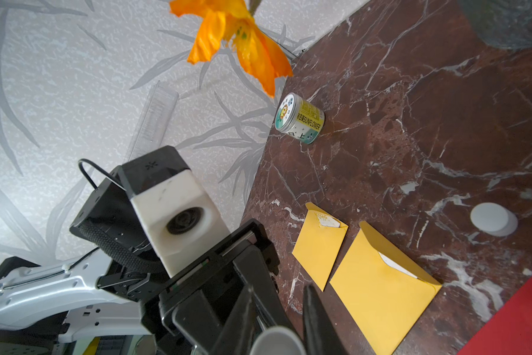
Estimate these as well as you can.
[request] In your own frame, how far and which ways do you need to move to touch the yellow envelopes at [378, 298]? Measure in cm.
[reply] Right: 12.5 centimeters / down: 14.8 centimeters / forward: 10.0 centimeters.
